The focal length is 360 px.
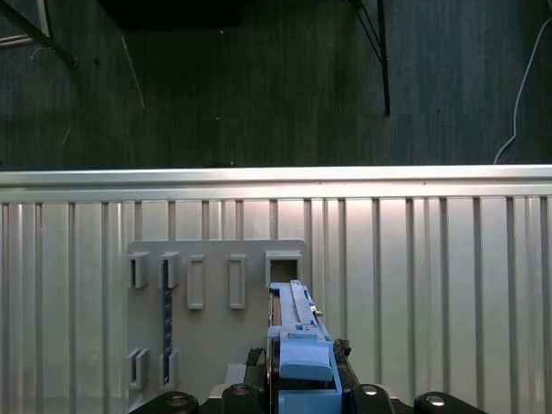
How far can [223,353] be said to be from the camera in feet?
1.33

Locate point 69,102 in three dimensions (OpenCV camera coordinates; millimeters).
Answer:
(-724, -366, 1258)

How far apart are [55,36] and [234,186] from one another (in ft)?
4.14

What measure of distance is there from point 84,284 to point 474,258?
45.7 centimetres

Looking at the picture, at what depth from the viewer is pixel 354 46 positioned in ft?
4.17

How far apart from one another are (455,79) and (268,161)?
0.72 metres

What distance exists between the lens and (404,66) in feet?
4.18

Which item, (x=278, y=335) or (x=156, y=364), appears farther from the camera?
(x=156, y=364)

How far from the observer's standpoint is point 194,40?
1.27 metres

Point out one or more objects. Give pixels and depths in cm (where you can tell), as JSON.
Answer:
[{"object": "disk", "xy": [293, 323]}, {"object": "grey fixture plate", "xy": [211, 309], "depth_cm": 40.5}]

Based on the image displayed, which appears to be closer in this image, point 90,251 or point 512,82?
point 90,251

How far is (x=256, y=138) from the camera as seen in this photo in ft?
4.10

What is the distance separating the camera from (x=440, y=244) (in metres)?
0.42

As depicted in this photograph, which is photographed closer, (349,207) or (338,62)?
(349,207)

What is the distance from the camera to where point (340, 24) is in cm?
127.3

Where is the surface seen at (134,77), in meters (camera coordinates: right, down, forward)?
(-0.496, -0.456, 1.263)

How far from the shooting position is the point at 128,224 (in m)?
0.42

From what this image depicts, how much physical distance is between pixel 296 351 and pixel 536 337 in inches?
16.86
